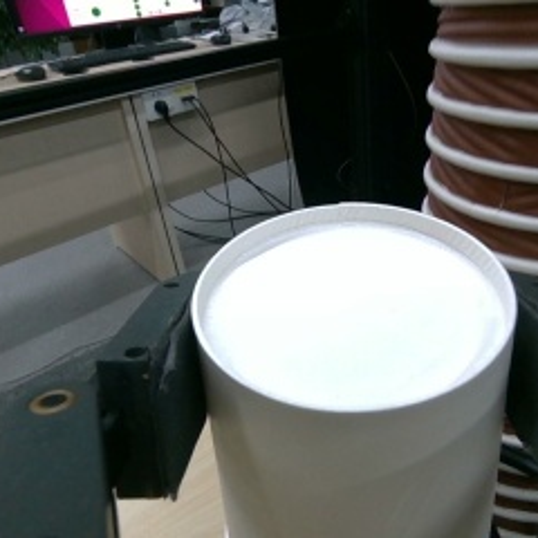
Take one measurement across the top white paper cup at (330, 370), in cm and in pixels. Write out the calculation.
Actual span ≈ 4.8 cm
Edge pixels: (205, 370), (507, 370)
Span in the image = 507 − 205 = 302 px
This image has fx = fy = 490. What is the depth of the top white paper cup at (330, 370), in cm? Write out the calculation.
Depth = focal length × actual span / span in the image = 490 × 4.8 / 302 = 7.8 cm
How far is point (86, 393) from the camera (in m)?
0.067
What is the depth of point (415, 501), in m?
0.075
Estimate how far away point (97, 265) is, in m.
1.937
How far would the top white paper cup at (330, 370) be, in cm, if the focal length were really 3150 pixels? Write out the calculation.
Depth = focal length × actual span / span in the image = 3150 × 4.8 / 302 = 50.1 cm
